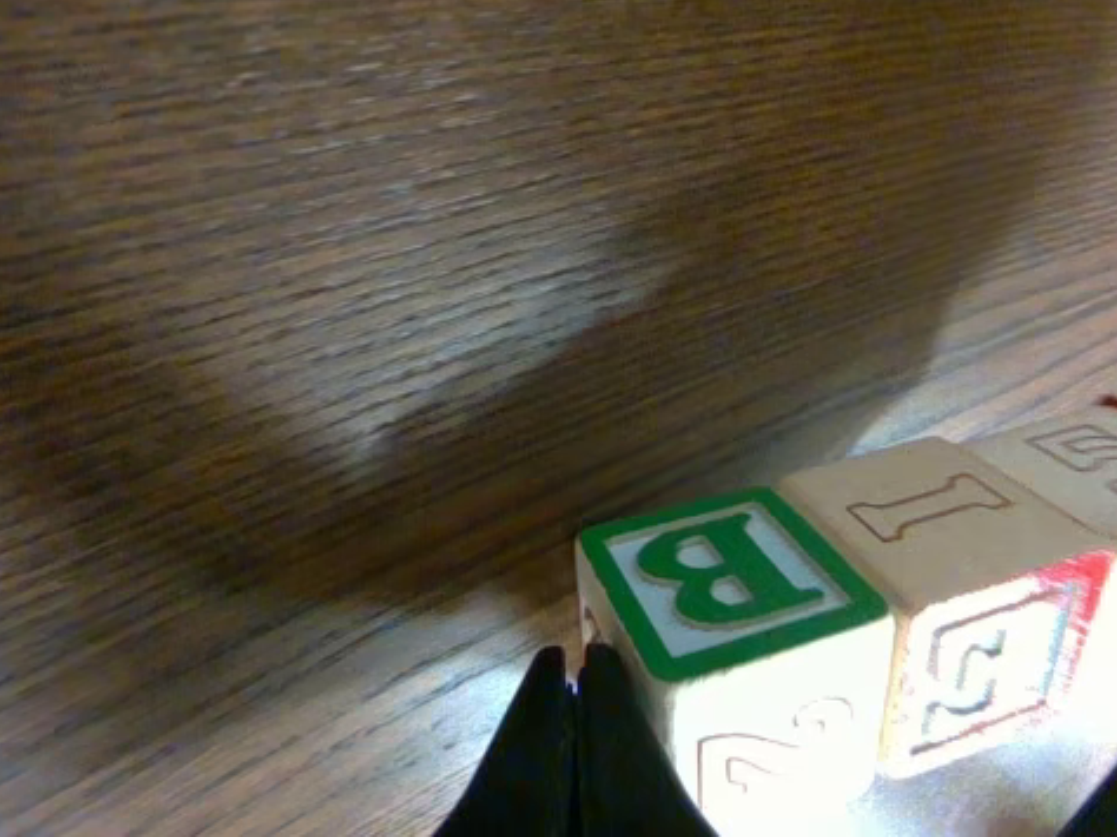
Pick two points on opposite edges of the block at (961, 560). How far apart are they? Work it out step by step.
True span ≈ 4.1 cm
Opposite edges: (917, 441), (1023, 726)
Apparent span = √((1023 - 917)² + (726 - 441)²) = 304 px
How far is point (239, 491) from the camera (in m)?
0.07
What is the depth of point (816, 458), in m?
0.13
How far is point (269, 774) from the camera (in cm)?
8.8
